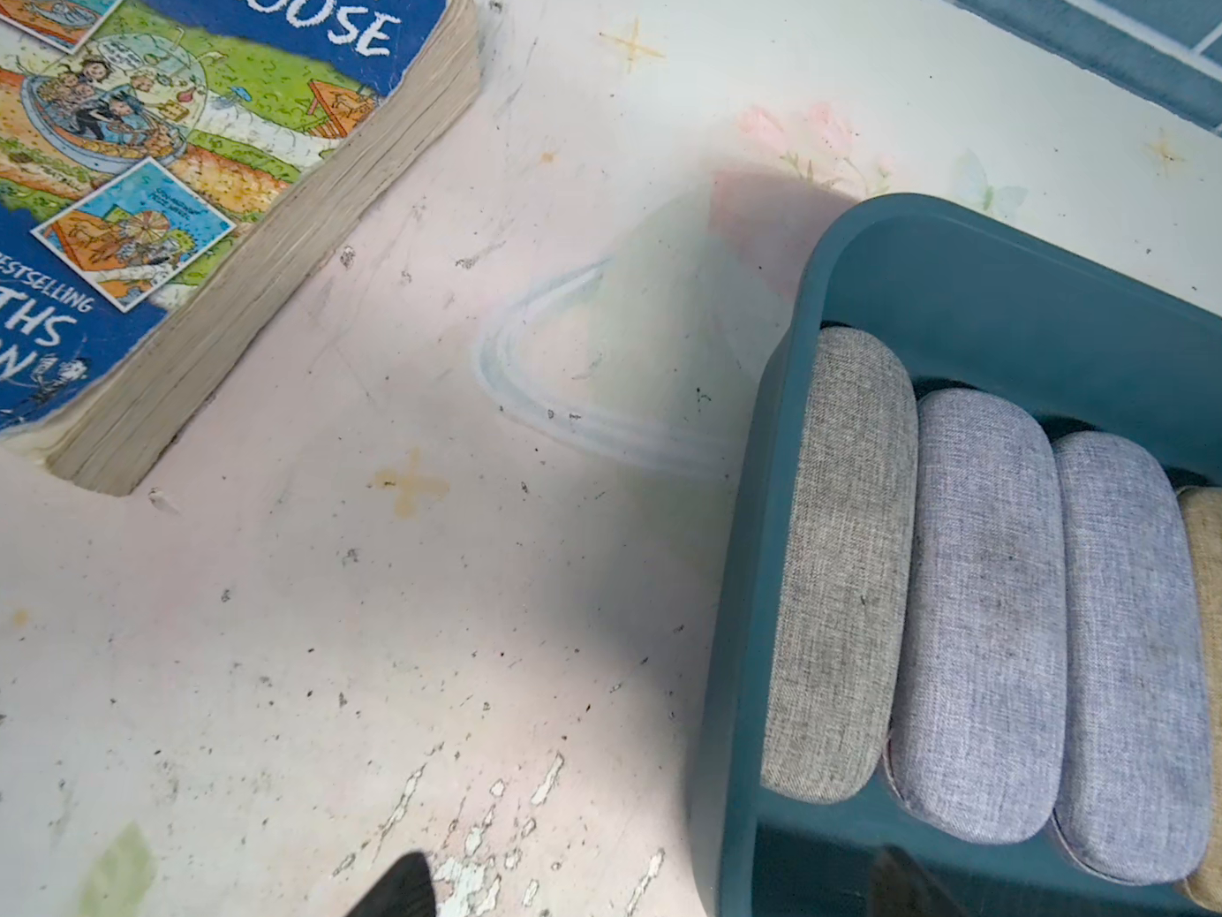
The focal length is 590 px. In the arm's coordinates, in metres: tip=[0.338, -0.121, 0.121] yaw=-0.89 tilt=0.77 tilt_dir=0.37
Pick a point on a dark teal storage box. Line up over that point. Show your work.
Dark teal storage box: at (1002, 315)
Where the gripper would land: (560, 759)
Error right in the image ≈ 0.157 m
Error up in the image ≈ 0.149 m
Image right, in the arm's axes = (cos(yaw), sin(yaw)) = (cos(-0.89), sin(-0.89)) = (0.629, -0.777)
Image up, in the arm's axes = (-sin(yaw), cos(yaw)) = (0.777, 0.629)
Move = error right × image right + error up × image up = 0.157 × (0.629, -0.777) + 0.149 × (0.777, 0.629) = (0.215, -0.028) m
New position = tip + move = (0.338, -0.121) + (0.215, -0.028) = (0.553, -0.149) m
Length of the move = √(0.215² + (-0.028)²) = 0.217 m
Lined up before moving (within 0.02 m)? 0.217 ≥ 0.02, so no
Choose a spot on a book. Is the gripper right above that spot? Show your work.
Book: at (90, 120)
Where the gripper would land: (560, 759)
Error right in the image ≈ -0.151 m
Error up in the image ≈ 0.179 m
Image right, in the arm's axes = (cos(yaw), sin(yaw)) = (cos(-0.89), sin(-0.89)) = (0.629, -0.777)
Image up, in the arm's axes = (-sin(yaw), cos(yaw)) = (0.777, 0.629)
Move = error right × image right + error up × image up = -0.151 × (0.629, -0.777) + 0.179 × (0.777, 0.629) = (0.044, 0.230) m
New position = tip + move = (0.338, -0.121) + (0.044, 0.230) = (0.382, 0.109) m
Length of the move = √(0.044² + 0.230²) = 0.234 m
Lined up (within 0.02 m)? 0.234 ≥ 0.02, so no
